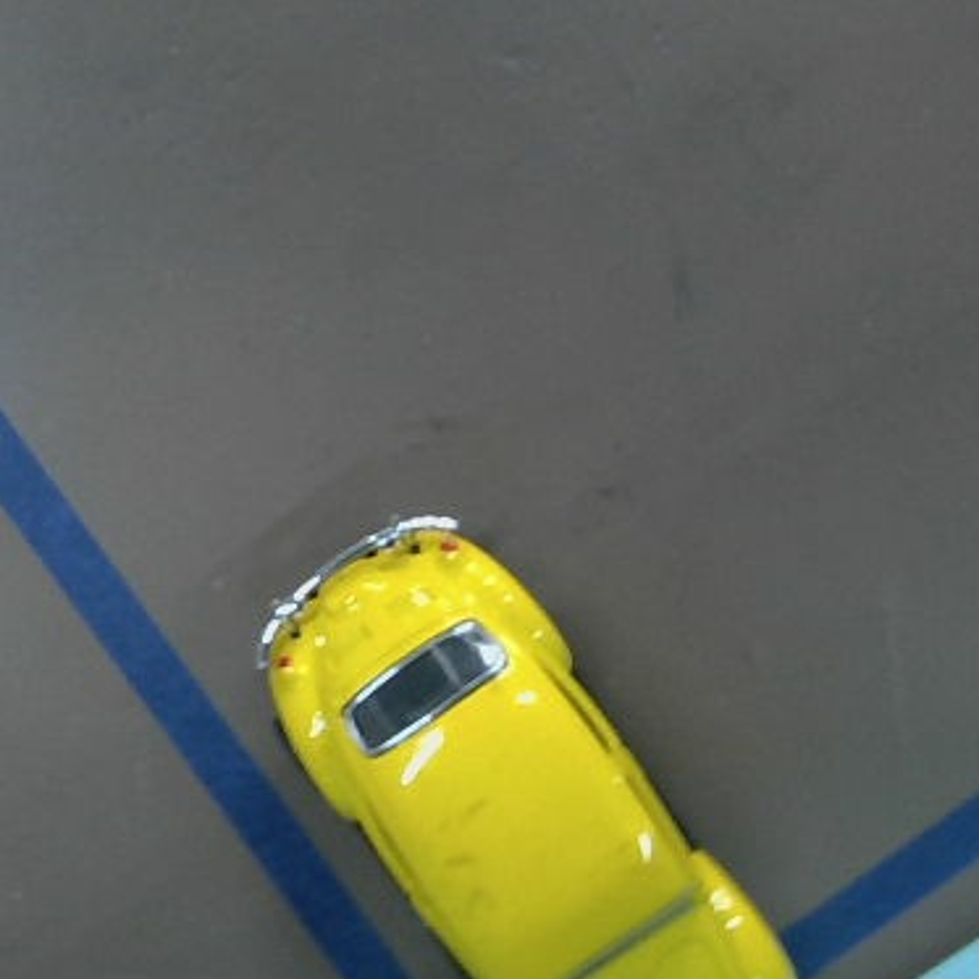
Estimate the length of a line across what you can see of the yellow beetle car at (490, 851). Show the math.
Physical size ≈ 4.2 cm
Edge pixels: (413, 904), (632, 754)
Size in the image = √((632 - 413)² + (904 - 754)²) = 265 px
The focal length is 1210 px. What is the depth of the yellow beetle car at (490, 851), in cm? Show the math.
Depth = focal length × physical size / size in the image = 1210 × 4.2 / 265 = 19.2 cm
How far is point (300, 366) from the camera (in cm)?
21.4
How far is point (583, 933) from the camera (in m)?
0.183
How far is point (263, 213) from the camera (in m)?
0.213
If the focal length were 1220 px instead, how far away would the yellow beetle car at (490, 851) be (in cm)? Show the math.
Depth = focal length × physical size / size in the image = 1220 × 4.2 / 265 = 19.3 cm
